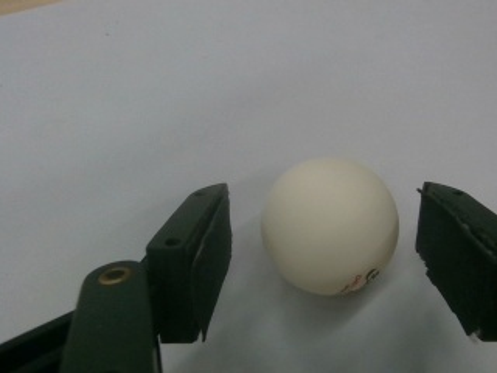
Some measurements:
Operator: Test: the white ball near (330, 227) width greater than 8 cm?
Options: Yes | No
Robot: No
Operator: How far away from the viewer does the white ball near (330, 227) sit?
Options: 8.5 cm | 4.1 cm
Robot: 8.5 cm
